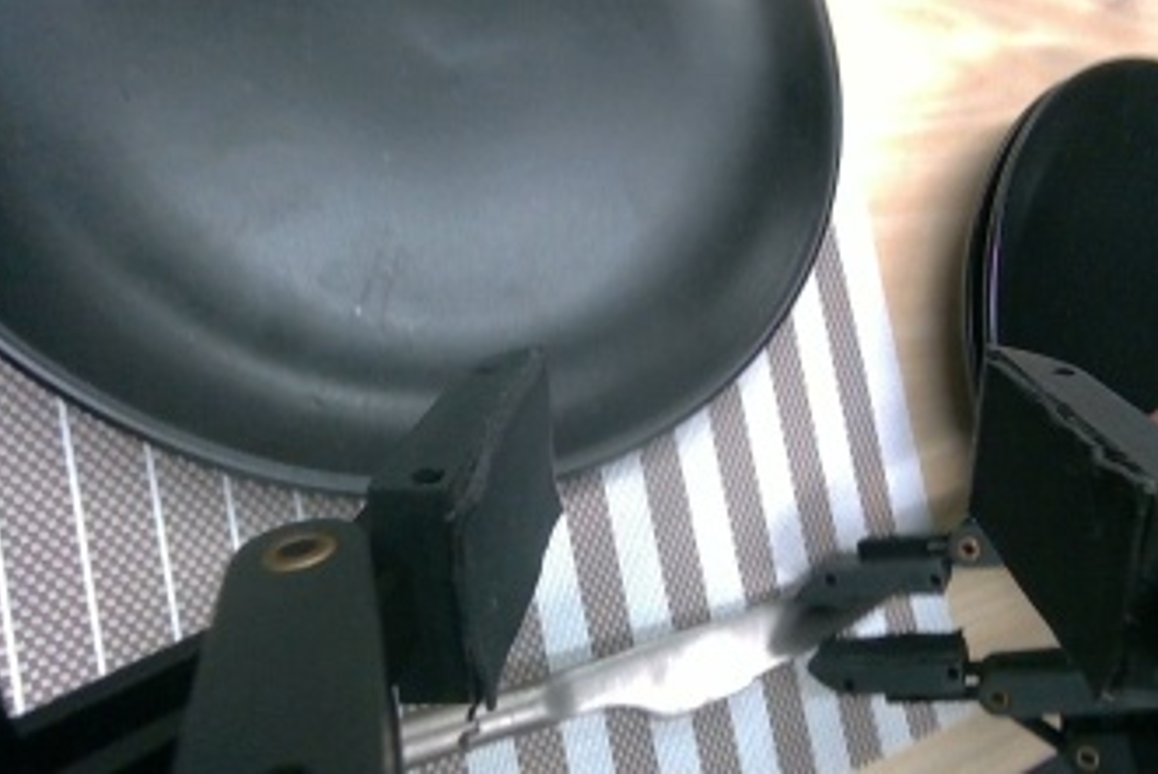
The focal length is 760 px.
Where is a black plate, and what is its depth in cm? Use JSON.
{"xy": [348, 162], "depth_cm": 17.3}
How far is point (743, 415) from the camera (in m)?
0.219
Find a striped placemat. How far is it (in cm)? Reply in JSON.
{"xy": [99, 527], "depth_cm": 15.2}
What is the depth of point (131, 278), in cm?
14.9
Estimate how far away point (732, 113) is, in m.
0.215
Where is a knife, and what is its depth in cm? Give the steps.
Position in the image: (701, 663)
Edges: (629, 649), (649, 712)
Size in the image = √((649 − 629)² + (712 − 649)²) = 66 px
Actual size ≈ 1.8 cm
Distance = focal length × actual size ÷ size in the image = 760 × 1.8 ÷ 66 = 20.7 cm
